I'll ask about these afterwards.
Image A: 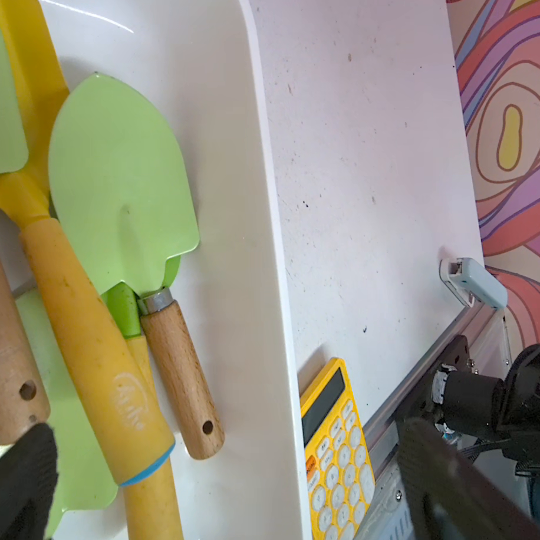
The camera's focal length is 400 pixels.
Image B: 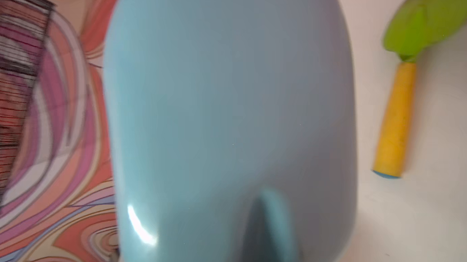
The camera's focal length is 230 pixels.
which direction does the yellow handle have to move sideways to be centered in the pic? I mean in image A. right
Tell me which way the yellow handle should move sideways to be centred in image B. left
